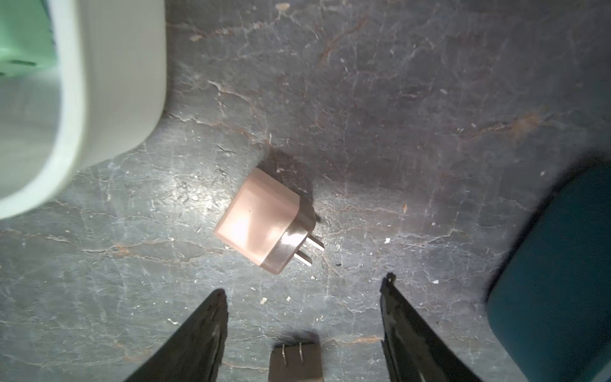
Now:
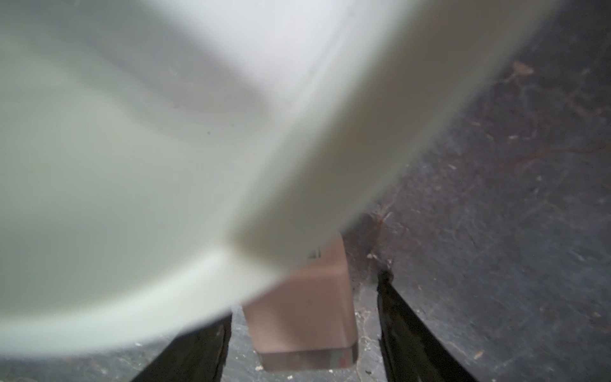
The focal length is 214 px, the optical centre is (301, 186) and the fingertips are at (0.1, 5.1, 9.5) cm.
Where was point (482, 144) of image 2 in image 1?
[293, 60]
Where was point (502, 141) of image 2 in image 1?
[303, 51]
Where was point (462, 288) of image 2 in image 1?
[353, 161]
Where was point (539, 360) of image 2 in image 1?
[451, 188]
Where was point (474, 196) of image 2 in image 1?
[312, 95]
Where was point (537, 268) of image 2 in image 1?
[390, 118]
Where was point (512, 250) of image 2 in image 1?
[364, 115]
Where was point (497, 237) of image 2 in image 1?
[347, 112]
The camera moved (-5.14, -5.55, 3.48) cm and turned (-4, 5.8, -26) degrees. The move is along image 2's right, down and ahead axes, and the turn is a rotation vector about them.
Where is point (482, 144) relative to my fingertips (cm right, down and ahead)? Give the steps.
Match in image 1: (293, 60)
Lens distortion: small
Without the rotation = (293, 60) rotated by (4, -5.8, 26) degrees = (333, 45)
Parallax in x = 333 - 482 = -149 px
Pixels from centre = 333 - 301 = 32 px
Depth = (focal length * move right - pixels from centre * move ahead) / parallax = (214 * (-5.14) - 32 * 3.48) / (-149) = (-1099.96 - 111.36) / (-149) = -1211.32 / (-149) = 8.1 cm
Right of the camera = (x - centre x) * depth / focal length = (482 - 301) * 8.1 / 214 = 6.9 cm
Down from the camera = (y - centre y) * depth / focal length = (144 - 186) * 8.1 / 214 = -1.6 cm
From the fingertips = (right, down, depth) - fingertips = (6.9, -1.6, 8.1) - (0.1, 5.1, 9.5) = (6.8, -6.7, -1.4) cm
Between the fingers? no
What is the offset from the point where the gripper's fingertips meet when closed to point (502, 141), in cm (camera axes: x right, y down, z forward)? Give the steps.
Match in image 1: (303, 51)
Lens distortion: small
Without the rotation = (303, 51) rotated by (4, -5.8, 26) degrees = (346, 42)
Parallax in x = 346 - 502 = -156 px
Pixels from centre = 346 - 301 = 45 px
Depth = (focal length * move right - pixels from centre * move ahead) / parallax = (214 * (-5.14) - 45 * 3.48) / (-156) = (-1099.96 - 156.6) / (-156) = -1256.56 / (-156) = 8.1 cm
Right of the camera = (x - centre x) * depth / focal length = (502 - 301) * 8.1 / 214 = 7.6 cm
Down from the camera = (y - centre y) * depth / focal length = (141 - 186) * 8.1 / 214 = -1.7 cm
From the fingertips = (right, down, depth) - fingertips = (7.6, -1.7, 8.1) - (0.1, 5.1, 9.5) = (7.5, -6.8, -1.4) cm
Between the fingers? no
